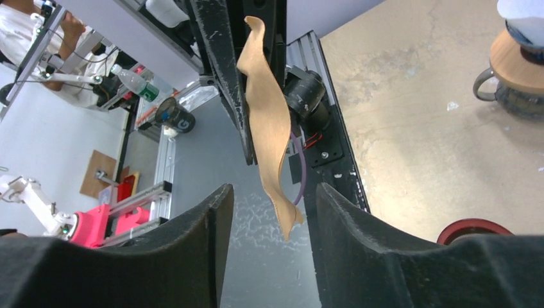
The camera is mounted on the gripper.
<question>How far must I translate sideways so my jaws align with the brown paper filter at <269, 110>?</question>
<answer>0.3 centimeters to the left.</answer>
<question>If I wanted my jaws lined up with the white filter at <527, 22>, how far would I slide sideways?</question>
<answer>25.1 centimeters to the right.</answer>
<question>How far must I push the gripper forward so the fingertips line up with the brown paper filter at <269, 110>?</question>
<answer>About 4.0 centimeters.</answer>
<question>Is the white filter at <527, 22> beyond where the jaws end up after a 30 centimeters advance along their pointing direction? Yes or no?</question>
<answer>No.</answer>
